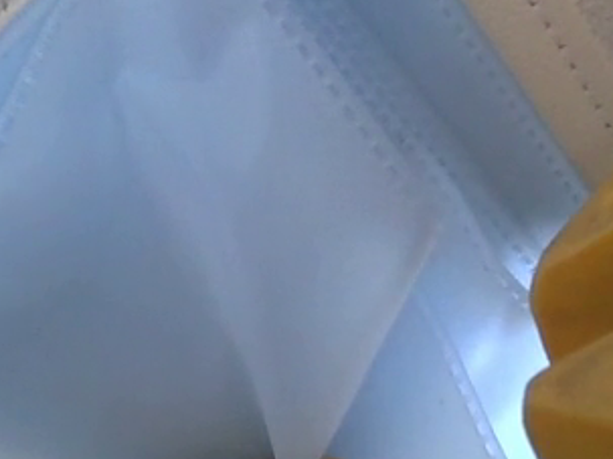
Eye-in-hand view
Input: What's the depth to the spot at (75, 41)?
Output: 2.7 inches
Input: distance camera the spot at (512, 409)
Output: 3.8 inches
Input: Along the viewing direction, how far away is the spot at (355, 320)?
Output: 3.3 inches
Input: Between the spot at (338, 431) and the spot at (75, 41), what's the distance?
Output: 2.0 inches
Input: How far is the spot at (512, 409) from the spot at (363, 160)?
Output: 1.5 inches
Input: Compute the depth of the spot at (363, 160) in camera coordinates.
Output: 3.2 inches
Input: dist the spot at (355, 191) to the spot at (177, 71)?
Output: 0.9 inches
